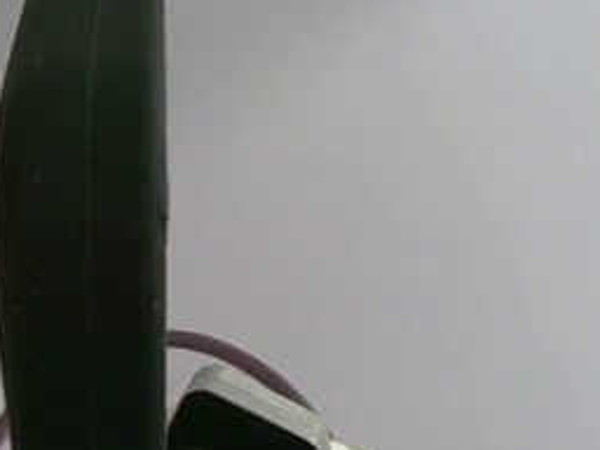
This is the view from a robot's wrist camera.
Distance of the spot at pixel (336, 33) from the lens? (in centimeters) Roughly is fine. 85
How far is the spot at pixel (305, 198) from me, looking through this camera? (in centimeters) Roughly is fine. 81
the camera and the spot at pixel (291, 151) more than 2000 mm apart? No
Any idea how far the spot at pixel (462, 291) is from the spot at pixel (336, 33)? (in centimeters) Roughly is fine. 23
